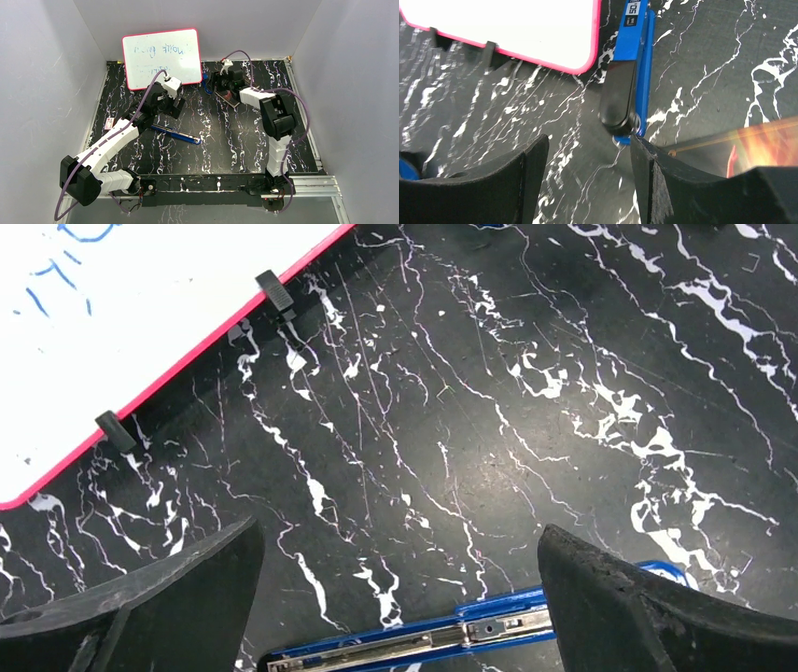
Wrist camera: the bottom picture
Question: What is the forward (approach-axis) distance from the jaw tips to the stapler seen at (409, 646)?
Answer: Moving straight along its axis, the tool tip reaches the level of the stapler seen at (409, 646) after 2.5 centimetres.

